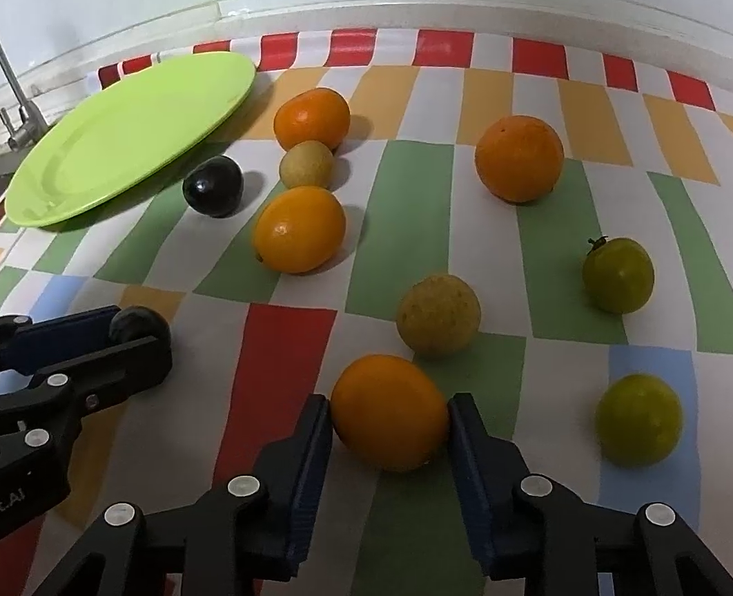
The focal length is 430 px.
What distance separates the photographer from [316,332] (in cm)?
15.4

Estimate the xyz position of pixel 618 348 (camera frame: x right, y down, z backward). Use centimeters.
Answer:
(9.1, 1.9, -13.5)

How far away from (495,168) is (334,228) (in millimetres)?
74

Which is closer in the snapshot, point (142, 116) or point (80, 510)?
point (80, 510)

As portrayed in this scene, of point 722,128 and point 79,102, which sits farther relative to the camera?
point 79,102

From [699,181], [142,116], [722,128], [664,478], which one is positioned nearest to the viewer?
[664,478]

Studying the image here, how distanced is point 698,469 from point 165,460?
0.600 ft

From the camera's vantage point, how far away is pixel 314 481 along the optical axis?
3.62 inches

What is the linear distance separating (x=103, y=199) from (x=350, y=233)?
0.142m

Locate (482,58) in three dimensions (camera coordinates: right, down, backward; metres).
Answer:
(0.086, -0.181, -0.276)

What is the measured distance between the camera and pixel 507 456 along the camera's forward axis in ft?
0.289

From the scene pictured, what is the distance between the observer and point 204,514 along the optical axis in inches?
2.69

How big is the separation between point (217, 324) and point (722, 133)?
1.136 ft

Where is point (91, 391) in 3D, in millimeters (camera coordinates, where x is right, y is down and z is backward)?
(-85, 29, -109)

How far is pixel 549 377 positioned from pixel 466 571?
69 millimetres

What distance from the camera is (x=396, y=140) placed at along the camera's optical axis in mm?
223

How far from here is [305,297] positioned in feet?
0.538

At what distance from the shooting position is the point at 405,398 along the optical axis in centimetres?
10.7

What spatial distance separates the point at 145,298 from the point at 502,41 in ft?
0.982

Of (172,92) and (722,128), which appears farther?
(172,92)

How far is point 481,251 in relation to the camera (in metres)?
0.168

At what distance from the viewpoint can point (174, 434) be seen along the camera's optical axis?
0.442 feet

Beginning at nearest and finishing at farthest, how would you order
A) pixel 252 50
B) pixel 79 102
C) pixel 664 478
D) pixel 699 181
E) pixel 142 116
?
pixel 664 478 → pixel 699 181 → pixel 142 116 → pixel 252 50 → pixel 79 102
